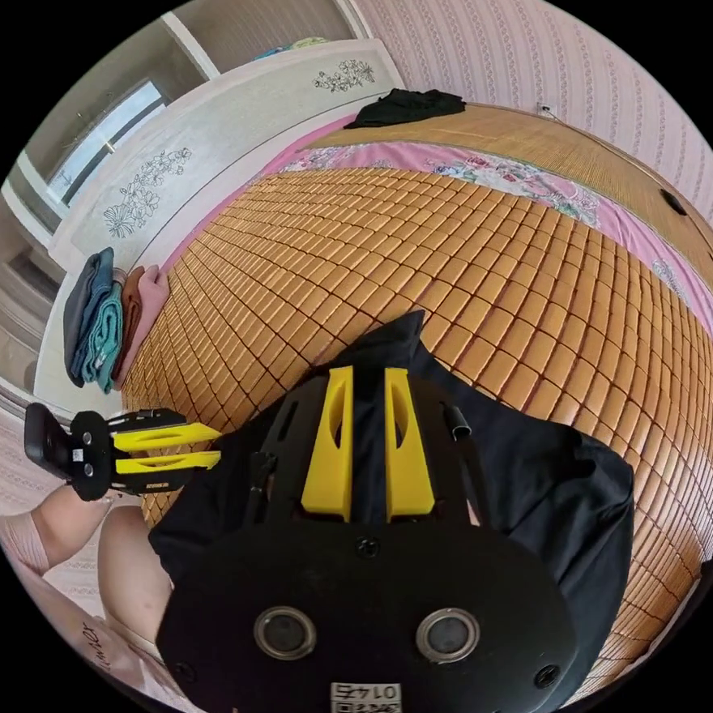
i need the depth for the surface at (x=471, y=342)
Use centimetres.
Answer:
20.1 cm
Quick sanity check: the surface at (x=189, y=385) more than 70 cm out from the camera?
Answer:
No
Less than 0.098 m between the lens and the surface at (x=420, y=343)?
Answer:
No
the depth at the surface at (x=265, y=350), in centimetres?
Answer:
28.0 cm
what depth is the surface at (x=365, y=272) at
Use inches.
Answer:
11.0 in
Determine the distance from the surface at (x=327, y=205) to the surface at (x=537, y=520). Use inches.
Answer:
21.5 in
